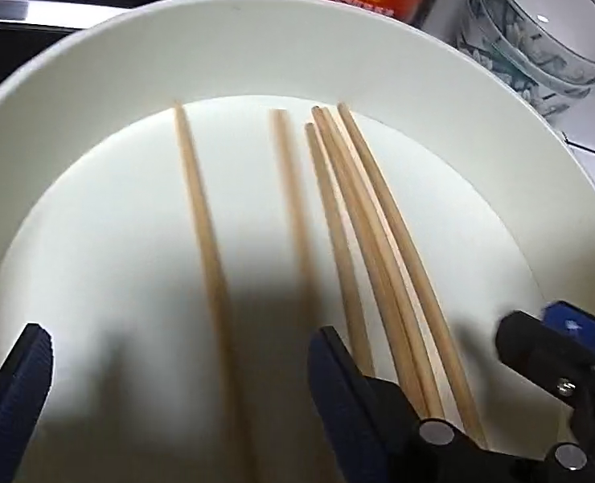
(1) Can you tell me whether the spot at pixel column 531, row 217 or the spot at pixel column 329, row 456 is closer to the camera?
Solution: spot at pixel column 329, row 456
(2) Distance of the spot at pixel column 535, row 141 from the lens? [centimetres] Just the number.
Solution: 22.9
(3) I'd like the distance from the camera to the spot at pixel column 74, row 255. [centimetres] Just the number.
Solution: 17.6
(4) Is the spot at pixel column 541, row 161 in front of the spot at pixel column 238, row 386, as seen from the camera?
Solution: No
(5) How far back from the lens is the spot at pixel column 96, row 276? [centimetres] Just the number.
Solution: 17.6
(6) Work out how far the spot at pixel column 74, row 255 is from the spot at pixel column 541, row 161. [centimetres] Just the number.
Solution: 22.4
